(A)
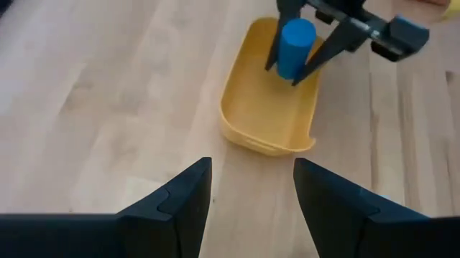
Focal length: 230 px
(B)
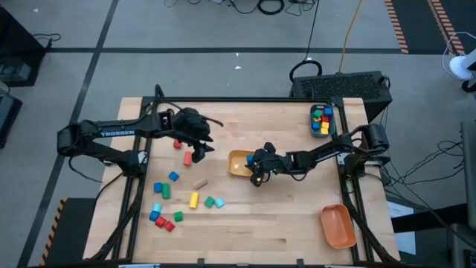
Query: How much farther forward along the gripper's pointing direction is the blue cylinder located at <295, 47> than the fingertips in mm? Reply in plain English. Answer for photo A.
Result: The approach-axis offset between the TCP and the blue cylinder located at <295, 47> is 129 millimeters.
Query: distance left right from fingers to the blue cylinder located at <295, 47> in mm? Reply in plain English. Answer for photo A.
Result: The off-center distance of the blue cylinder located at <295, 47> from the gripper centerline is 47 millimeters right.
